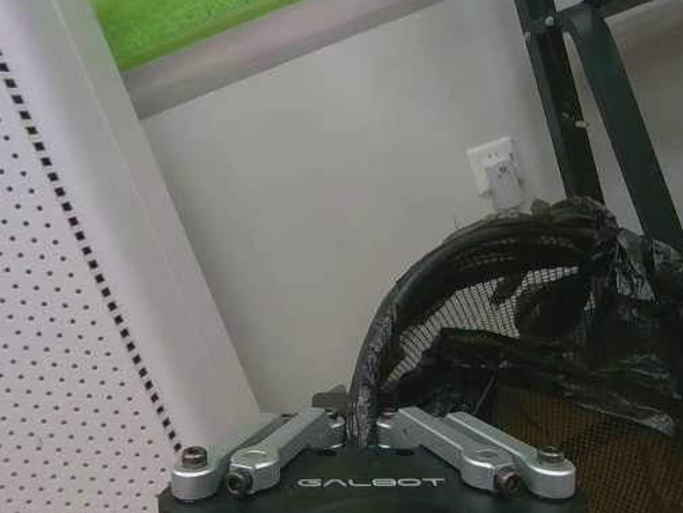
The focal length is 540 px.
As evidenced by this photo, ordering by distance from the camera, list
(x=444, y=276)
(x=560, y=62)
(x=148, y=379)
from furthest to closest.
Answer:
(x=560, y=62) > (x=148, y=379) > (x=444, y=276)

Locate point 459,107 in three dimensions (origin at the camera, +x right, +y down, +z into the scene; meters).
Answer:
(0.211, -0.266, 0.975)

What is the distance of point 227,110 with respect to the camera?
3.148 feet

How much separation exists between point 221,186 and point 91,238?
0.510 m

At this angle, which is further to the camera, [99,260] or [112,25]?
[112,25]

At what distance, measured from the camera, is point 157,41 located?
934 millimetres

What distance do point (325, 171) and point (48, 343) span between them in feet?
1.985

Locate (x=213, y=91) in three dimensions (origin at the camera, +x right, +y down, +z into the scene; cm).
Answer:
(-22.9, -29.2, 95.2)

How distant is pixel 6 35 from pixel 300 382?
77.5cm

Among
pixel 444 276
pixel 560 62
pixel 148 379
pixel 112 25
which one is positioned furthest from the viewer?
pixel 112 25

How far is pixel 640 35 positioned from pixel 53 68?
94.8 centimetres

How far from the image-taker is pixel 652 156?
2.303ft

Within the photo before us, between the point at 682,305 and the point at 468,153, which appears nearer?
the point at 682,305

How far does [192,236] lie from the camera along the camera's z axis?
0.994 metres

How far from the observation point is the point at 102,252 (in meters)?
0.489

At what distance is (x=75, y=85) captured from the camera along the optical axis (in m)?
0.526

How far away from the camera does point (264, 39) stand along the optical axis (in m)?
0.942

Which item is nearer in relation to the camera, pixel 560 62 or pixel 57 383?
pixel 57 383

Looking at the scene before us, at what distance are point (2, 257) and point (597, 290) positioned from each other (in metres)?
0.478

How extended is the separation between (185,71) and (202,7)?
11.0 cm

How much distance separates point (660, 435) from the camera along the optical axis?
0.260 metres

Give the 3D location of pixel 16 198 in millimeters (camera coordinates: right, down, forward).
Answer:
(-287, -51, 462)

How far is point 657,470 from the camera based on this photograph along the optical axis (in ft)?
0.849
